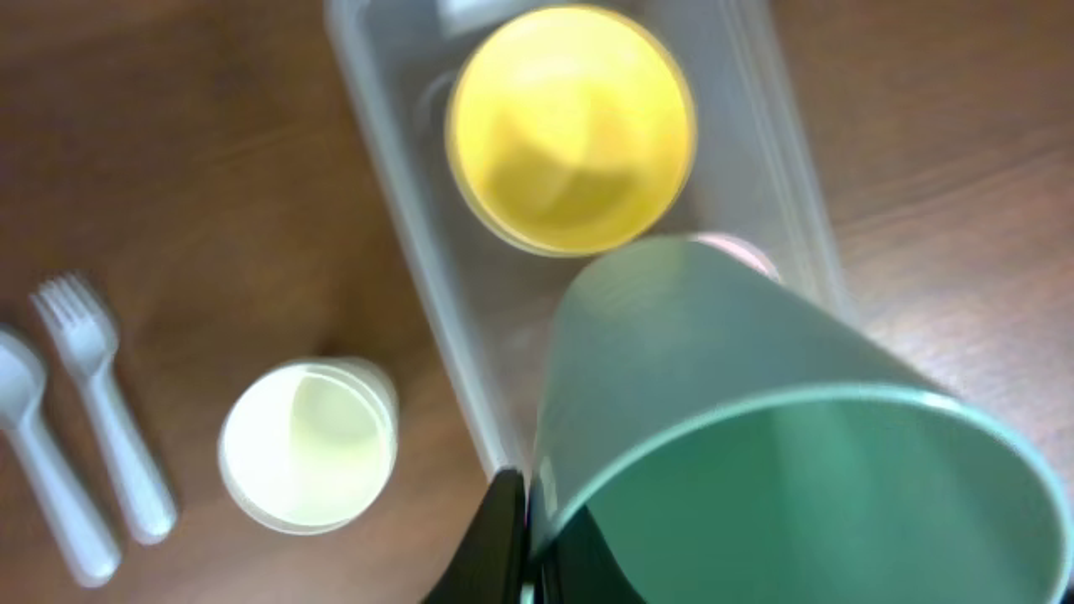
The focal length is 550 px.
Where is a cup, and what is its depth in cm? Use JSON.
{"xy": [311, 425], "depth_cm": 31.3}
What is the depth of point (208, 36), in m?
0.316
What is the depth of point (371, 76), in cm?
32.7
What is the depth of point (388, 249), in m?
0.334
